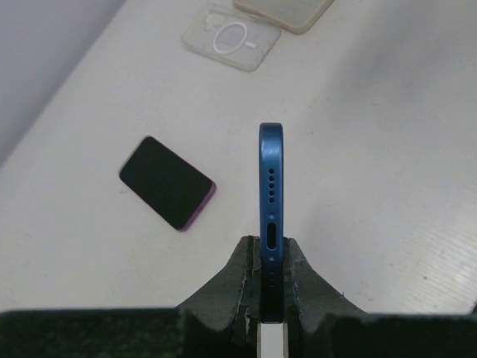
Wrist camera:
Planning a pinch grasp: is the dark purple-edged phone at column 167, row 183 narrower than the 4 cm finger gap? No.
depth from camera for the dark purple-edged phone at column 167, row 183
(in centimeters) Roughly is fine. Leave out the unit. 44
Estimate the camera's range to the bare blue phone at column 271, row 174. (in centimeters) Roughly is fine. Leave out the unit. 11
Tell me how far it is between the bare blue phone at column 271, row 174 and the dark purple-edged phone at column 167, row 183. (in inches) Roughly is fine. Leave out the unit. 14
